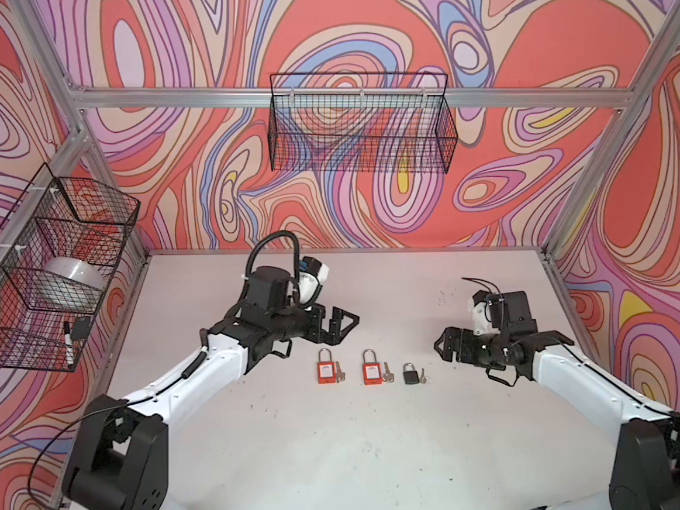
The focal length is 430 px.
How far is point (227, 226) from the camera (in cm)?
120.8
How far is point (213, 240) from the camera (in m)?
1.242
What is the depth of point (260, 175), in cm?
109.6
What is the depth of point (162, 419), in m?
0.462
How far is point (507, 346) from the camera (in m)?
0.673
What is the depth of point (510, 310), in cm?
71.3
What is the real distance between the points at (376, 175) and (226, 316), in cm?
61.6
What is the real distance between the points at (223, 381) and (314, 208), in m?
0.700
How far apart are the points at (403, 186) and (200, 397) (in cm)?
81.2
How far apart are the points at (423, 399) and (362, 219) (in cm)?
52.7
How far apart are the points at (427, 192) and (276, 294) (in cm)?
64.8
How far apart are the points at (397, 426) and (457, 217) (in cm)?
62.0
